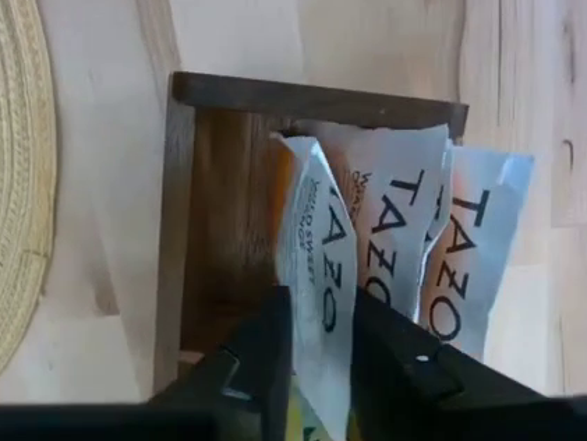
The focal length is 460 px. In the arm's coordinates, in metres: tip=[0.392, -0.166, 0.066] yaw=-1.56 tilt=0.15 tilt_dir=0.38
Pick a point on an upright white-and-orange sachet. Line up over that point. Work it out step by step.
Upright white-and-orange sachet: pixel (317, 299)
Going straight down, the gripper lands at: (323, 310)
Gap right in the picture ~ -0.001 m
Gap up in the picture ~ 0.003 m
Picture right, in the arm's axes = (cos(yaw), sin(yaw)) = (cos(-1.56), sin(-1.56)) = (0.011, -1.000)
Picture up, in the arm's axes = (-sin(yaw), cos(yaw)) = (1.000, 0.011)
Move = gap right * picture right + gap up * picture up = -0.001 * (0.011, -1.000) + 0.003 * (1.000, 0.011) = (0.003, 0.001) m
Goal = tip + move = (0.392, -0.166) + (0.003, 0.001) = (0.395, -0.165) m
Length of the move = sqrt(0.003**2 + 0.001**2) = 0.003 m
Lined up before moving (within 0.02 m)? 0.003 < 0.02, so yes
